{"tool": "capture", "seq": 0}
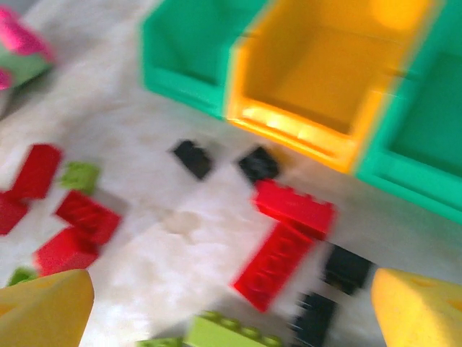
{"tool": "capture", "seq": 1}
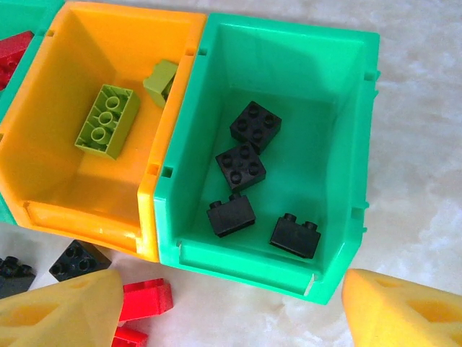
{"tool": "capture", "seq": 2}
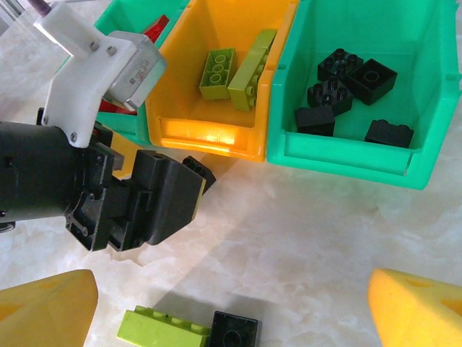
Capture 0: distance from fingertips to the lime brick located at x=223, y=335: 124 millimeters
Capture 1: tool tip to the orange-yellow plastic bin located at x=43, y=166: 204 millimeters
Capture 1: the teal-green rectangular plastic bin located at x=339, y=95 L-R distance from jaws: right 92 millimeters
